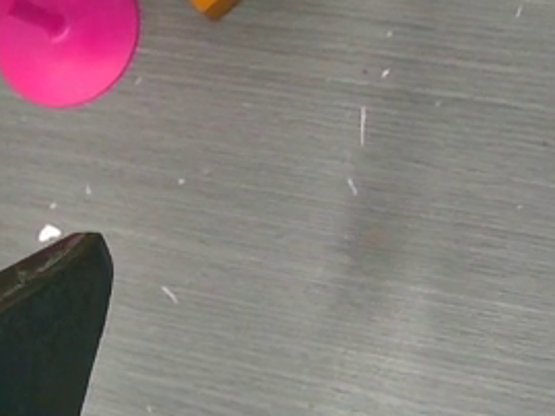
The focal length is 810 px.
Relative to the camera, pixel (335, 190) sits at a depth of 35 centimetres.
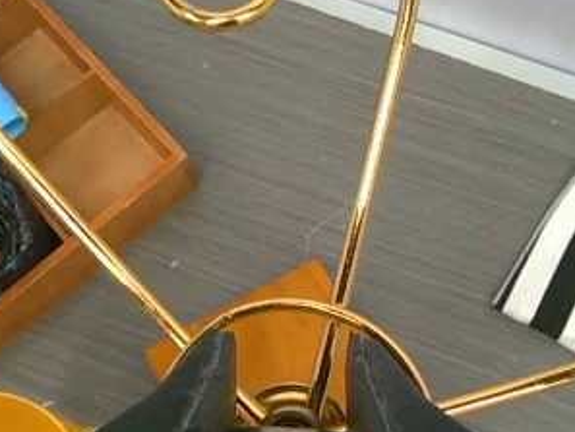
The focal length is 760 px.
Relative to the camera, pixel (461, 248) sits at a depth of 49 centimetres.
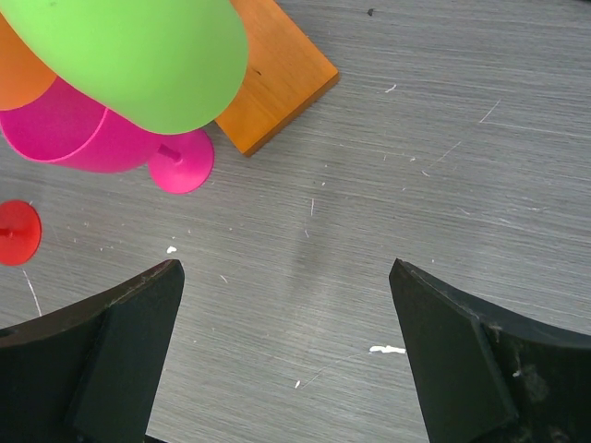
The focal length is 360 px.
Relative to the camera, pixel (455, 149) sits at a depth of 33 centimetres.
